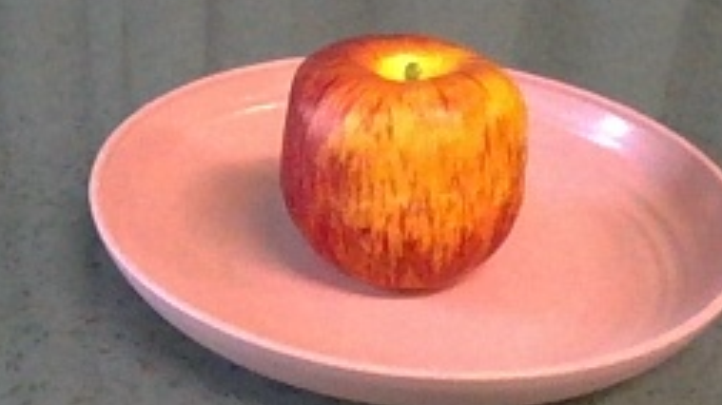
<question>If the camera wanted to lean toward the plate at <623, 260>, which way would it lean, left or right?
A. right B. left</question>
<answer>A.</answer>
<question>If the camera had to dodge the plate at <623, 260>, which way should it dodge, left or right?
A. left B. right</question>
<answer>A.</answer>
